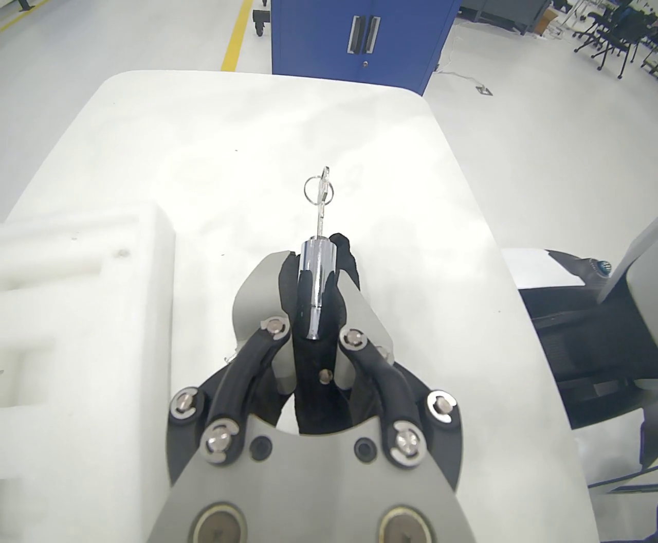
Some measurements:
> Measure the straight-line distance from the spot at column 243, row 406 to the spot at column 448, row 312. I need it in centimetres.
The direct distance between the spot at column 243, row 406 and the spot at column 448, row 312 works out to 24.6 cm.
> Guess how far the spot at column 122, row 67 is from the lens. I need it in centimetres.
The distance between the lens and the spot at column 122, row 67 is 153.3 cm.
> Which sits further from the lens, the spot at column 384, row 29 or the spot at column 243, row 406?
When the spot at column 243, row 406 and the spot at column 384, row 29 are compared by camera distance, the farther is the spot at column 384, row 29.
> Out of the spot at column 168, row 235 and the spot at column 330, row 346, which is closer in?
Of the spot at column 168, row 235 and the spot at column 330, row 346, the one in front from the camera's view is the spot at column 330, row 346.
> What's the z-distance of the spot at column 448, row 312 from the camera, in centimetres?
Measured from the camera, the spot at column 448, row 312 is 25.4 cm away.
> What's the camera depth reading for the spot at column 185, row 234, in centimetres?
The depth of the spot at column 185, row 234 is 26.8 cm.
